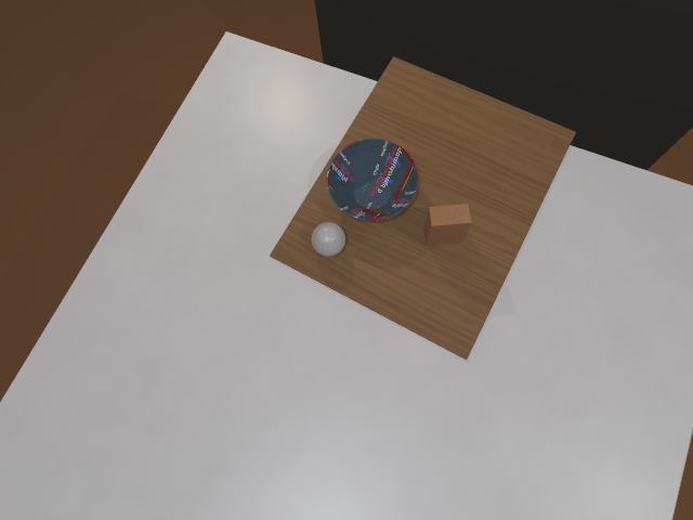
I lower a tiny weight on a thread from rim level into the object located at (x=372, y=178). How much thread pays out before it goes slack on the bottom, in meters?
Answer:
0.04
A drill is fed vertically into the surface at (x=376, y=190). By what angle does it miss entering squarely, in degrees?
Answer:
0
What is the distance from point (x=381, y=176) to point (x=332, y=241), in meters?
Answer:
0.12
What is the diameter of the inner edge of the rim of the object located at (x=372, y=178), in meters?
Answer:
0.10
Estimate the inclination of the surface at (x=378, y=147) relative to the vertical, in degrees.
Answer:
34
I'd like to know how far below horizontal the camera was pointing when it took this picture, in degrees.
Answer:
72
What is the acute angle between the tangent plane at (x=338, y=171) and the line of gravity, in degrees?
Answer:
37
